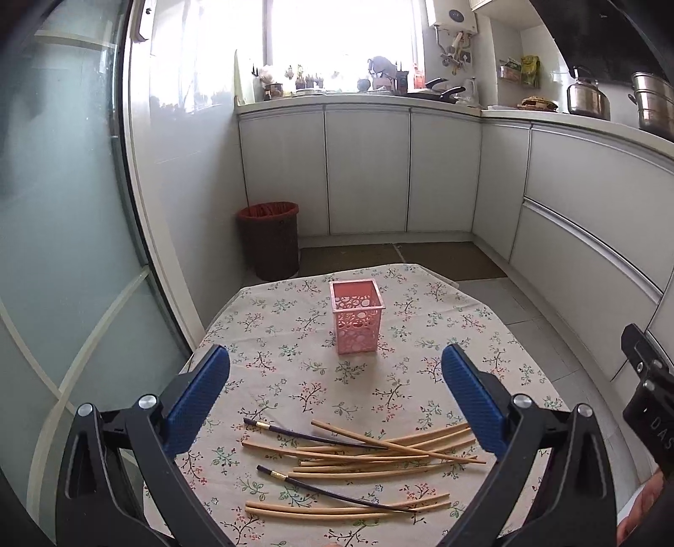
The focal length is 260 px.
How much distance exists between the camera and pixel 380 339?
45.1 centimetres

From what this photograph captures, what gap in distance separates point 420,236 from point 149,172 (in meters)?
1.29

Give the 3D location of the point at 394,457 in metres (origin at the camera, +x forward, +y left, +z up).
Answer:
(0.251, -0.068, -0.219)

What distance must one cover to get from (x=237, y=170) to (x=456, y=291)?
3.329 feet

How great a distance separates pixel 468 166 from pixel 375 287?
3.662 feet

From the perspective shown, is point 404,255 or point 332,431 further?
point 404,255

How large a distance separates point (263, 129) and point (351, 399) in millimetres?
1141

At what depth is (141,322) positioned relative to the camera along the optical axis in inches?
12.40

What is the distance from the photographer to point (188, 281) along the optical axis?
64.8cm

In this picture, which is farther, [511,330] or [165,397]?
[511,330]

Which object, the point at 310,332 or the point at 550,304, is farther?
the point at 550,304

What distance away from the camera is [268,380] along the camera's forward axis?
1.244 feet

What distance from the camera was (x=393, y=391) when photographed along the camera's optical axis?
354 millimetres

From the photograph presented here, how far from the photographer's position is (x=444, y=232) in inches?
52.93

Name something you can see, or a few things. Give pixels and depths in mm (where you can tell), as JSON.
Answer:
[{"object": "pink perforated holder", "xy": [357, 316], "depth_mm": 378}, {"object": "red liner", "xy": [274, 210]}, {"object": "floral tablecloth", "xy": [294, 378], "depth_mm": 382}, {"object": "glass door", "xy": [63, 210]}]

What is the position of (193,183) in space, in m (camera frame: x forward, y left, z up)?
(0.663, 0.435, 0.279)

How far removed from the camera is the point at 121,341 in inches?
10.23

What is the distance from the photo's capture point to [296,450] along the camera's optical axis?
10.86 inches
